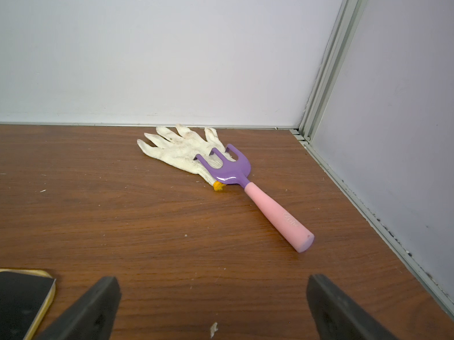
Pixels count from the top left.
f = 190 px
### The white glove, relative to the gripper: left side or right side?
Left.

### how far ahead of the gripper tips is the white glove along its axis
Around 292 mm.

